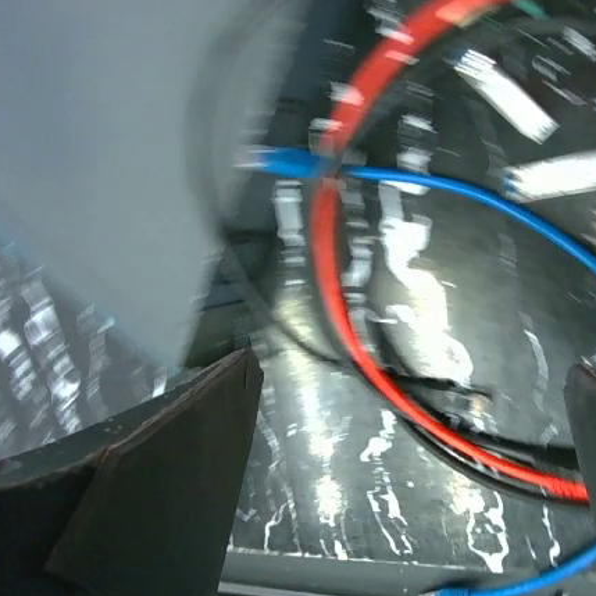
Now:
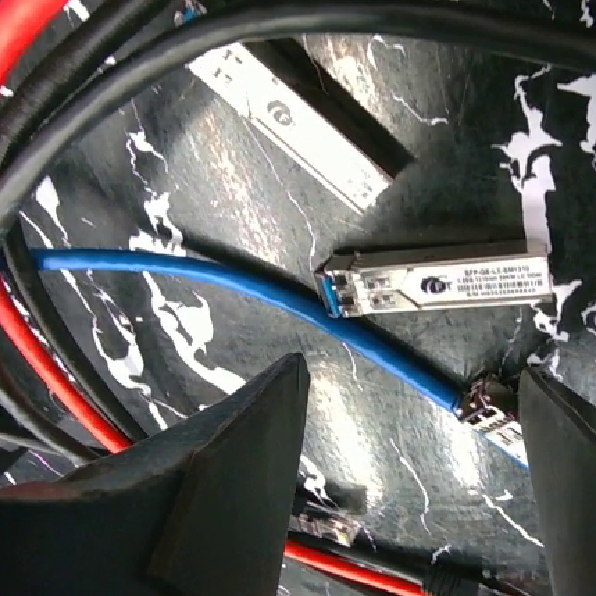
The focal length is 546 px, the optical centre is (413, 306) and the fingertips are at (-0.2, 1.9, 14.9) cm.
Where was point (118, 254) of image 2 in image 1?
[395, 171]
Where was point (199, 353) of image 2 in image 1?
[412, 260]
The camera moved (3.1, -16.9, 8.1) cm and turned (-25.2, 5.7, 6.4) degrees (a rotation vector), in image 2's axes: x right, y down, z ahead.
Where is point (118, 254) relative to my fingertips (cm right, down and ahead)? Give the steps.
Match in image 1: (395, 171)
Lens distortion: small
With the camera's turn undone = (395, 171) rotated by (25.2, -5.7, -6.4) degrees = (293, -133)
Shift in y = -133 − 254 = -387 px
Pixels from centre = -133 − 306 = -439 px
Depth = (focal length × move down − pixels from centre × move ahead) / shift = (546 × (-16.9) − (-439) × 8.1) / (-387) = (-9227.4 − (-3555.9)) / (-387) = -5671.5 / (-387) = 14.7 cm
Right of the camera = (x − centre x) × depth / focal length = (118 − 413) × 14.7 / 546 = -7.9 cm
Down from the camera = (y − centre y) × depth / focal length = (254 − 306) × 14.7 / 546 = -1.4 cm
From the fingertips = (right, down, depth) − fingertips = (-7.9, -1.4, 14.7) − (-0.2, 1.9, 14.9) = (-7.7, -3.3, -0.2) cm
Between the fingers? no
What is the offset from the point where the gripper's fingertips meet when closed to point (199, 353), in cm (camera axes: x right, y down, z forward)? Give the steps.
Match in image 1: (412, 260)
Lens distortion: small
With the camera's turn undone = (412, 260) rotated by (25.2, -5.7, -6.4) degrees = (331, -6)
Shift in y = -6 − 353 = -359 px
Pixels from centre = -6 − 306 = -312 px
Depth = (focal length × move down − pixels from centre × move ahead) / shift = (546 × (-16.9) − (-312) × 8.1) / (-359) = (-9227.4 − (-2527.2)) / (-359) = -6700.2 / (-359) = 18.7 cm
Right of the camera = (x − centre x) × depth / focal length = (199 − 413) × 18.7 / 546 = -7.3 cm
Down from the camera = (y − centre y) × depth / focal length = (353 − 306) × 18.7 / 546 = 1.6 cm
From the fingertips = (right, down, depth) − fingertips = (-7.3, 1.6, 18.7) − (-0.2, 1.9, 14.9) = (-7.1, -0.3, 3.8) cm
Between the fingers? no
